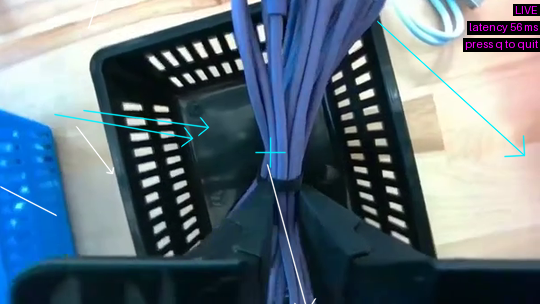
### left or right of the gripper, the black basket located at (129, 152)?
left

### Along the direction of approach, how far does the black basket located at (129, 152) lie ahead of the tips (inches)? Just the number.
0.5

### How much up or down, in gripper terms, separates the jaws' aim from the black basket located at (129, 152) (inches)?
0.5 up

